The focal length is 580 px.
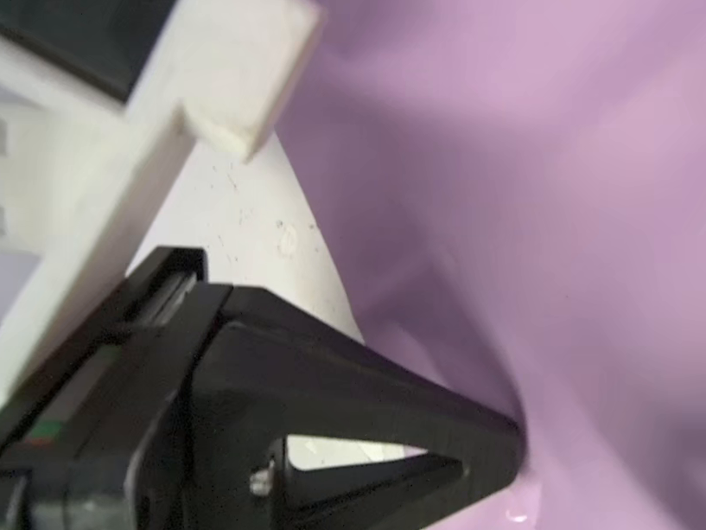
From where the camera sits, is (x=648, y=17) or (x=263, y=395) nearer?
(x=648, y=17)

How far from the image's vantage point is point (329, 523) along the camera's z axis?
150mm

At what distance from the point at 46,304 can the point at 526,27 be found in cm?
9.8

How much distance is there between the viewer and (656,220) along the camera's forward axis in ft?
0.319

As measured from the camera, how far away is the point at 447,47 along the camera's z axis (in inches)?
4.85

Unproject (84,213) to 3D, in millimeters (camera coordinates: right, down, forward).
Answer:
(-43, -8, 110)

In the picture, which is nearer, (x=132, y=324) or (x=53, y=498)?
(x=53, y=498)

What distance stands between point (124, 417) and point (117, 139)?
0.143ft

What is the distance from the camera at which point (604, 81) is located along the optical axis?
9.5cm

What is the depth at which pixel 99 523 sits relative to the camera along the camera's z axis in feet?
0.321

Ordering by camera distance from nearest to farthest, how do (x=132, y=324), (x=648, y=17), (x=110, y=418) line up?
1. (x=648, y=17)
2. (x=110, y=418)
3. (x=132, y=324)

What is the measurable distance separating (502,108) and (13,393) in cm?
10.3

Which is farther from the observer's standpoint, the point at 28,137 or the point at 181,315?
the point at 181,315

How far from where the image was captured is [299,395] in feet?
0.410

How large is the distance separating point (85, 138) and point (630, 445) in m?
0.123

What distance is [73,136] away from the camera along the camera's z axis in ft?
0.392

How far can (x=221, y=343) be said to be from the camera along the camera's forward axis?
0.435ft

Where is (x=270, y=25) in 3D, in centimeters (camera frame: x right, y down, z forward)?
(-1.3, -3.7, 10.0)

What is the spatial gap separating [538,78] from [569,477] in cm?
9.0

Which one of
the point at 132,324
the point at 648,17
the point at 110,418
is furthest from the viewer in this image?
the point at 132,324

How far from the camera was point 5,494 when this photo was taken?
9.8 cm

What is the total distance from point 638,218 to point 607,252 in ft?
0.036

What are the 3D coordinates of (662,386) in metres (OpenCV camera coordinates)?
(0.062, 0.023, 0.108)
